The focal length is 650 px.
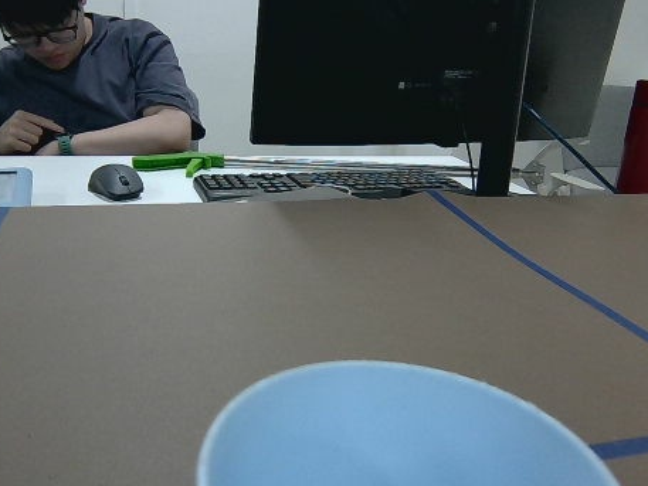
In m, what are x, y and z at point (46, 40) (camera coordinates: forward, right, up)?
(1.230, -0.524, 0.383)

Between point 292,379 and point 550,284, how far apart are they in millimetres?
359

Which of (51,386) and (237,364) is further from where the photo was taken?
(237,364)

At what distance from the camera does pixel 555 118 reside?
87.9 cm

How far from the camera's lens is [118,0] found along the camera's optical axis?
1.992m

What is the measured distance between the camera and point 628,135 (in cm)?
82.3

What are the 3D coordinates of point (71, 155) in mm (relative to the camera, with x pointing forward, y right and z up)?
(1254, -485, 169)

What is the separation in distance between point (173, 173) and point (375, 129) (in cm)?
46.9

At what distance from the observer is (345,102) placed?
73.1 centimetres

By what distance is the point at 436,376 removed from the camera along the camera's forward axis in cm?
16.3

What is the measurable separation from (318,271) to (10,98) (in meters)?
1.118

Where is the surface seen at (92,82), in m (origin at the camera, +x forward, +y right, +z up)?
(1.330, -0.471, 0.326)

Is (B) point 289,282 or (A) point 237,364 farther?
(B) point 289,282

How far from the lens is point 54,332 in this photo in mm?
362

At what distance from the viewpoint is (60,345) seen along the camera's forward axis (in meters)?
0.349

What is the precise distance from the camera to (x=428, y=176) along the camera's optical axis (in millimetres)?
1118

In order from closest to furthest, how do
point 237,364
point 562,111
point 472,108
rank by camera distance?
1. point 237,364
2. point 472,108
3. point 562,111

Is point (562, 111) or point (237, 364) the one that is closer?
point (237, 364)

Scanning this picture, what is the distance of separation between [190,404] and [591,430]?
7.33 inches

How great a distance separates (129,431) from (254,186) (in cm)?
72.0

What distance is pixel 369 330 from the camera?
385 mm

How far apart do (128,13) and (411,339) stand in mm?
1910

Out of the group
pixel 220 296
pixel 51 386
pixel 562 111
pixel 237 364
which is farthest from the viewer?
pixel 562 111
